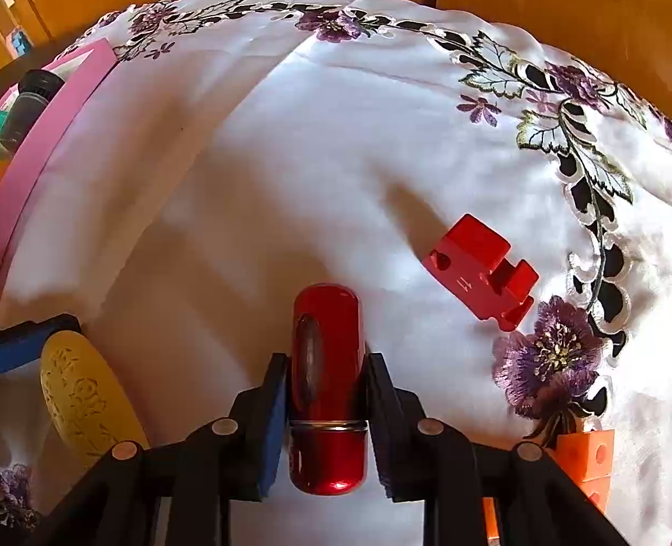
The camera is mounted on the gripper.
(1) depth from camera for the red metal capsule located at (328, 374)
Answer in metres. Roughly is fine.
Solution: Measured from the camera, the red metal capsule located at (328, 374) is 0.10 m away.
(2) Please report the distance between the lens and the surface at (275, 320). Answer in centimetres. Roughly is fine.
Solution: The depth of the surface at (275, 320) is 13 cm.
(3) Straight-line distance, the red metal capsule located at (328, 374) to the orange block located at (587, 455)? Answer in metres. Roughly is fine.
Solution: From the red metal capsule located at (328, 374) to the orange block located at (587, 455) it is 0.10 m.
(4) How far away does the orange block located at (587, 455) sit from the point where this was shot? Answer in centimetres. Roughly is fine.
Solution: The orange block located at (587, 455) lies at roughly 8 cm from the camera.
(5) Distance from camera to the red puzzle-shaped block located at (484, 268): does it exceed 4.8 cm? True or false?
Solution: true
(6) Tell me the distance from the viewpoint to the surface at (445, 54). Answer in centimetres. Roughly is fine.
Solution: From where the picture was taken, the surface at (445, 54) is about 20 cm away.
